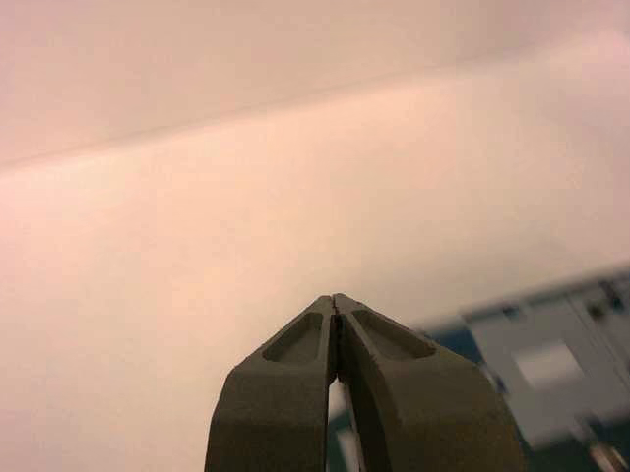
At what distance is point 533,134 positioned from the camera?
2.028 ft

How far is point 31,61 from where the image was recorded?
475mm

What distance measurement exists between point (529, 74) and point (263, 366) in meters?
0.757

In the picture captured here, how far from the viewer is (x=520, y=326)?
0.369 m

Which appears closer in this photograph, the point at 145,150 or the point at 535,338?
the point at 535,338

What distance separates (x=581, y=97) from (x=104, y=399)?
764mm

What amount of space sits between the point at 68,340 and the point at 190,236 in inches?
6.73

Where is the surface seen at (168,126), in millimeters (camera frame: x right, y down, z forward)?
(-208, -156, 601)

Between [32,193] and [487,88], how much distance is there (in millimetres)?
673

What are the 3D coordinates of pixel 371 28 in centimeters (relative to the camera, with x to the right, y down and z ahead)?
(7.7, -28.5, 58.4)

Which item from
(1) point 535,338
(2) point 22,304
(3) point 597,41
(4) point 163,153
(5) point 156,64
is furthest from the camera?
(3) point 597,41

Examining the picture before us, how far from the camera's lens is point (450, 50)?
2.164 feet

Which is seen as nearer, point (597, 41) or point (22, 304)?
point (22, 304)

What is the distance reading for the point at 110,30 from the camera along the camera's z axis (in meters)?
0.475

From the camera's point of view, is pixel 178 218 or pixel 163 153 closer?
pixel 178 218

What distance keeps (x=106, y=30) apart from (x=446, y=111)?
46.4 centimetres

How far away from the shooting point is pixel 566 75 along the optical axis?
2.271 ft

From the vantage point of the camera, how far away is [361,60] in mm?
620

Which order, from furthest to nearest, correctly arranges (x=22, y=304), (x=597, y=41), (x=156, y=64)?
(x=597, y=41) → (x=156, y=64) → (x=22, y=304)

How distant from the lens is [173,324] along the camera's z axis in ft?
1.481

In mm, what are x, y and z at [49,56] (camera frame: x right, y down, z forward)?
(-303, -206, 477)

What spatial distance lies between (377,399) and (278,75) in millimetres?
570

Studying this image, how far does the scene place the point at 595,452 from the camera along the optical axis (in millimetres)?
316
